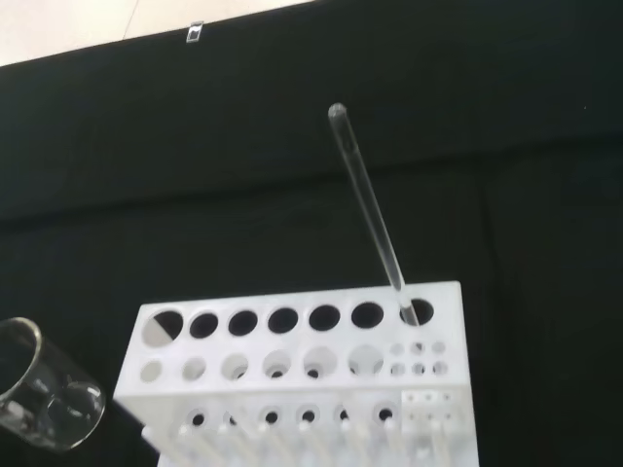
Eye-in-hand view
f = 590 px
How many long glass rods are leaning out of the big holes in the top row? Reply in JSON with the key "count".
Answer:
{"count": 1}
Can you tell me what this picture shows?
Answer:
A white plastic rack with rows of holes stands on a black cloth, with a clear glass rod leaning out of one hole and a glass beaker off to the left.
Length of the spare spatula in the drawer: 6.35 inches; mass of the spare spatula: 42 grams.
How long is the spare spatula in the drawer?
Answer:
The spare spatula in the drawer is 6.35 inches long.
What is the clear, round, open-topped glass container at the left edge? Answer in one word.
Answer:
Beaker
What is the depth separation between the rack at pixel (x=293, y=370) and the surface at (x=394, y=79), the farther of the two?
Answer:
Around 30 centimetres deeper.
